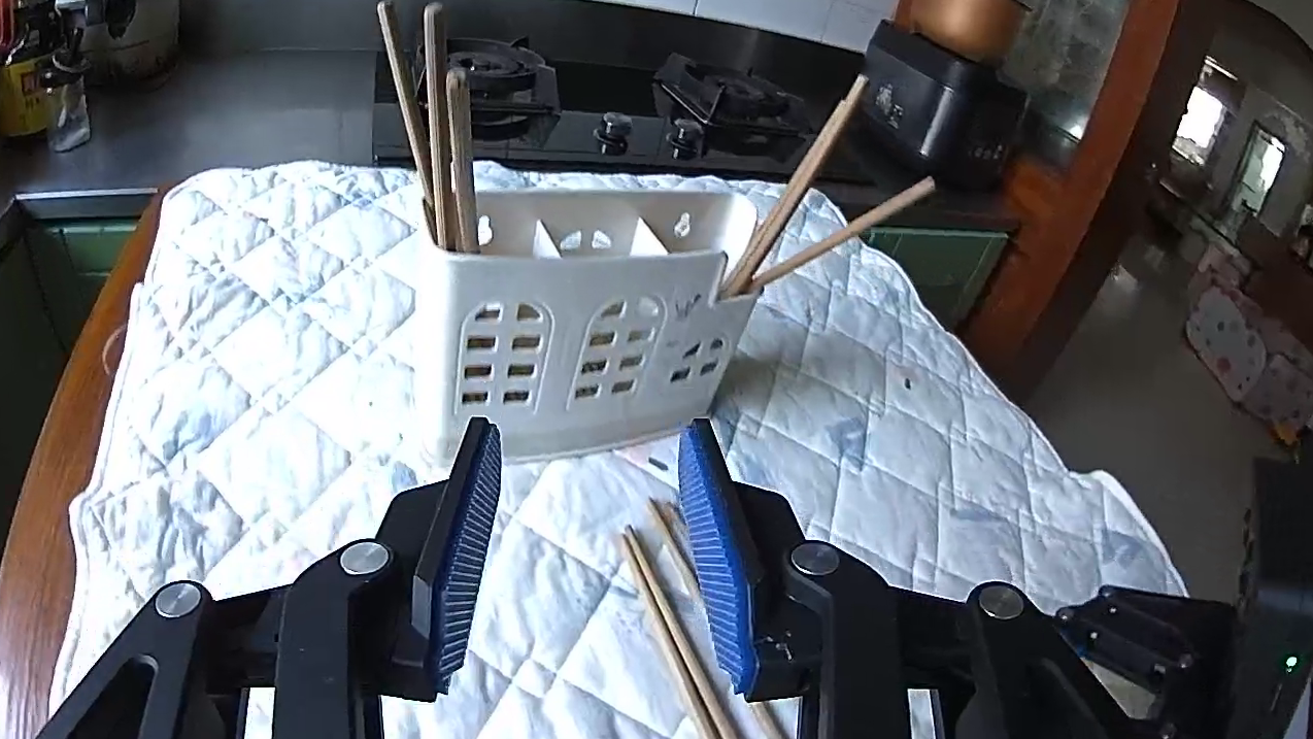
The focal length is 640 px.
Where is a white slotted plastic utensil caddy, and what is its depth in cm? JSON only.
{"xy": [584, 329], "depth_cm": 31.5}
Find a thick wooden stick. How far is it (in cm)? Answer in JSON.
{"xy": [911, 194], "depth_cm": 29.4}
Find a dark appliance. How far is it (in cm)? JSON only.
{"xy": [940, 110], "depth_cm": 93.4}
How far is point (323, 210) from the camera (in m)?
0.536
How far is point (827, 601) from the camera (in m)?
0.067
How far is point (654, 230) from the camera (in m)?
0.374
